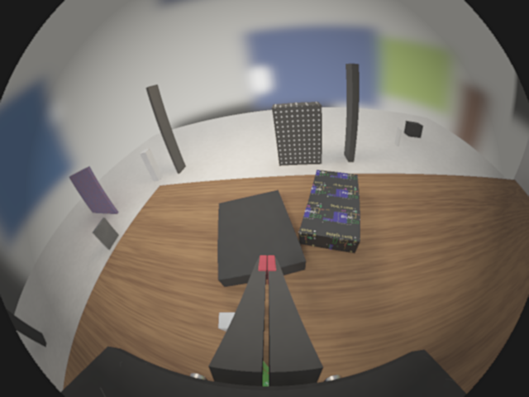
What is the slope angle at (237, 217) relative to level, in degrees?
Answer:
0 degrees.
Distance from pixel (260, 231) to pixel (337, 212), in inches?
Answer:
5.3 inches.
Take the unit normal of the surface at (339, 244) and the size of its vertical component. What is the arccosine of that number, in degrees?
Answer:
90 degrees.
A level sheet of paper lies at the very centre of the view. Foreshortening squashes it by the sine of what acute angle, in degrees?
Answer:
39 degrees.
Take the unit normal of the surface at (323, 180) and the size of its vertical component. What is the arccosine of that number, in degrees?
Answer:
0 degrees.
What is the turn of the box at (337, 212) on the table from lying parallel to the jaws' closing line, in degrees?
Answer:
69 degrees.
